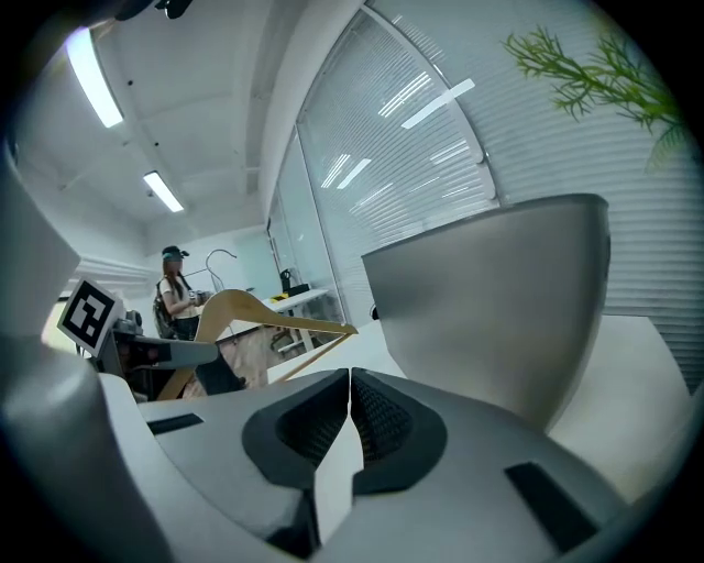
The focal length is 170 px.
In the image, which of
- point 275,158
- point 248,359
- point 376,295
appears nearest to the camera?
point 376,295

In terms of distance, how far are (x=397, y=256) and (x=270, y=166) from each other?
299.0 centimetres

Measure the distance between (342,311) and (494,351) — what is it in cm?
130.0

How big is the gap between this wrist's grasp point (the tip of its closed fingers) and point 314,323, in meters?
0.182

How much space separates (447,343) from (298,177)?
1.790 meters

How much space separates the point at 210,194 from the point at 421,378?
4.928 metres

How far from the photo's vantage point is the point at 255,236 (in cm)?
373.1

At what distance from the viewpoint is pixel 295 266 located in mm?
2316

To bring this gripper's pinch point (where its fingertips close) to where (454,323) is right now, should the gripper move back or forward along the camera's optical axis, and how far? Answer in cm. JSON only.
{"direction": "forward", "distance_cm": 2.1}

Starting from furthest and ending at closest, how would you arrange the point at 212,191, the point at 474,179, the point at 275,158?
the point at 212,191, the point at 275,158, the point at 474,179

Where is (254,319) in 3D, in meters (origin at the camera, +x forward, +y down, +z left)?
(0.221, 0.054, 0.145)

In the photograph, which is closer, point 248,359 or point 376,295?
point 376,295

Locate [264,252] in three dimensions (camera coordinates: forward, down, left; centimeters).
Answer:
(380.9, -76.0, 220.5)

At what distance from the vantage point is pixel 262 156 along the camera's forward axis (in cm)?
250.0

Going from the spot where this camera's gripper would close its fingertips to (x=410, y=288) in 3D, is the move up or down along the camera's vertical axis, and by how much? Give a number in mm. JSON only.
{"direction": "up", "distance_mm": 46}

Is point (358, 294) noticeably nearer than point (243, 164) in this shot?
Yes

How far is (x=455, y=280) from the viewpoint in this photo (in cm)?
11.6

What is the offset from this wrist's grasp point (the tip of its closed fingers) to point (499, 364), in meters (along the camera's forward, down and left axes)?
(-0.020, 0.004, -0.110)

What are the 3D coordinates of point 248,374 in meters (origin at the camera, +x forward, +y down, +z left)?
(1.787, 1.192, 1.367)

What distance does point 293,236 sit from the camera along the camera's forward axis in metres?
2.045

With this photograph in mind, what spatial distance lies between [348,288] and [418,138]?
984 millimetres

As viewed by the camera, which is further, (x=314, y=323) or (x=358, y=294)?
(x=358, y=294)

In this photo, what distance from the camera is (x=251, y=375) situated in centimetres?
175.4

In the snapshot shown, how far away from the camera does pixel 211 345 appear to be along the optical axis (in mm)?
171

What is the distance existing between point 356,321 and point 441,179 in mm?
1051

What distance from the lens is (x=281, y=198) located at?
2.121 meters

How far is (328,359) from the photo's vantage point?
43.3 cm
